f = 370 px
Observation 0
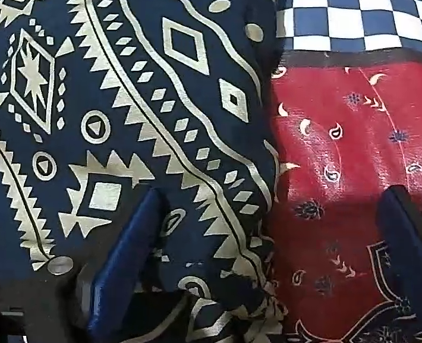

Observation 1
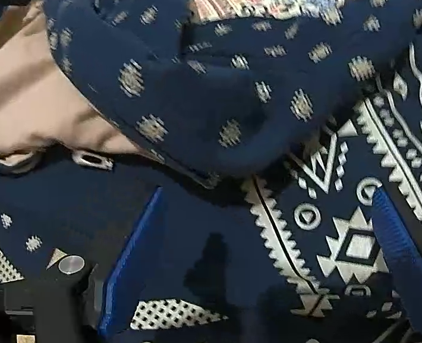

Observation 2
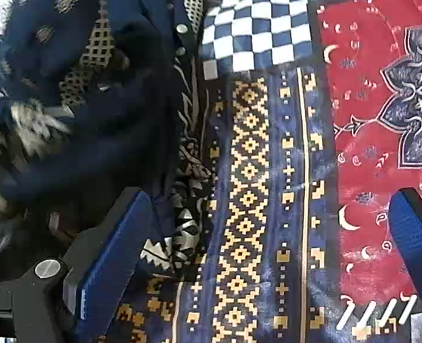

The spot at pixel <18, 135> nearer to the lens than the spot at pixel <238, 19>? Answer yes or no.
Yes.
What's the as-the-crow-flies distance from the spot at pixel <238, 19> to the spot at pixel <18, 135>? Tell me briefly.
About 18.2 centimeters apart.
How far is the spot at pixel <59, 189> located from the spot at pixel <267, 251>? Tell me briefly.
11.2 centimeters or so.
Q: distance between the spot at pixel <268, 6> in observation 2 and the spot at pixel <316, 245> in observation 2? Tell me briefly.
It comes to 18.3 centimeters.
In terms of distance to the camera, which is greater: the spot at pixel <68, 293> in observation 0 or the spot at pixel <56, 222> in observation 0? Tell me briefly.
I think the spot at pixel <56, 222> in observation 0.
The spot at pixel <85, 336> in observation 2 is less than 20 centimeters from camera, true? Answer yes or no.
Yes.
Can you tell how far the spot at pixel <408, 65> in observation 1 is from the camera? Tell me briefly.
It's roughly 16.4 centimeters from the lens.
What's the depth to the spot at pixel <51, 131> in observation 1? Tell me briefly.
It's 19.9 centimeters away.
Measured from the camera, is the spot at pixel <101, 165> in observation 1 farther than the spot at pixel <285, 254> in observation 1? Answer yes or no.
Yes.
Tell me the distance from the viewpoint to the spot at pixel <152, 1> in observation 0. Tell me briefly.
Its depth is about 12.3 centimeters.
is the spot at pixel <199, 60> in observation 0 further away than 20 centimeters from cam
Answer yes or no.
No.
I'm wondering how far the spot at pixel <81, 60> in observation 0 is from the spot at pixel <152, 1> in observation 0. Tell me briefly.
It's about 3.4 centimeters.
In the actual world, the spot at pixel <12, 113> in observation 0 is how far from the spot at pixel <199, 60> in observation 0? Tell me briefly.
Estimated: 8.0 centimeters.
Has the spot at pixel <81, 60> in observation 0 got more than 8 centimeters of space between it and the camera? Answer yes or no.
Yes.
